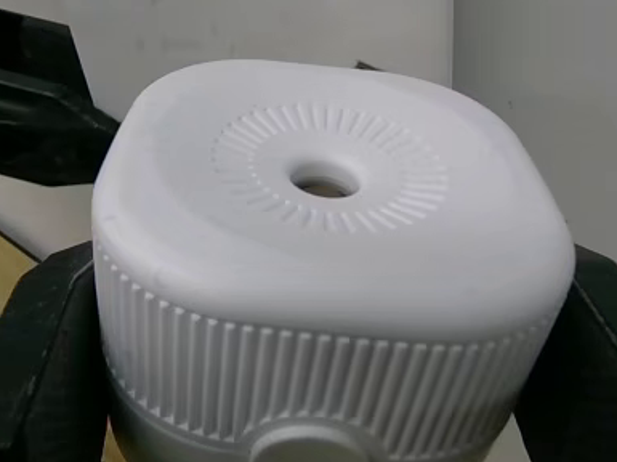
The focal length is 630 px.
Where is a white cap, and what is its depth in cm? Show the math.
Location: (334, 251)
Endpoints: (98, 277), (552, 321)
Apparent size = √((552 − 98)² + (321 − 277)²) = 456 px
Real size ≈ 5.0 cm
Depth = focal length × real size / apparent size = 630 × 5.0 / 456 = 6.9 cm
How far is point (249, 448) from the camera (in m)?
0.069
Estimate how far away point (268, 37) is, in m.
0.126
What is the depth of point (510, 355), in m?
0.066
